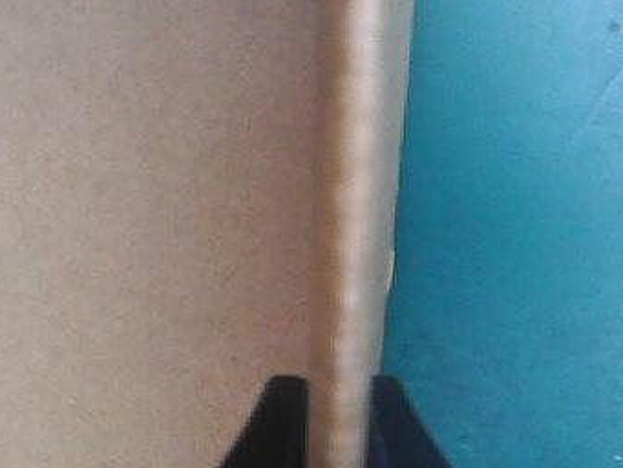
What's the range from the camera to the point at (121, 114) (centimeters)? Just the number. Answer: 18.4
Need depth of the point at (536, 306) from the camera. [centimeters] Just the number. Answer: 18.7
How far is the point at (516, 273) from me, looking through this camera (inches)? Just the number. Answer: 7.3
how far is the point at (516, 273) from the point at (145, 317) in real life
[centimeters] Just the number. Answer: 8.0
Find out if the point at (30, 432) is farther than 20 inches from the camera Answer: Nope.
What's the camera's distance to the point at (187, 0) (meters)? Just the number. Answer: 0.175
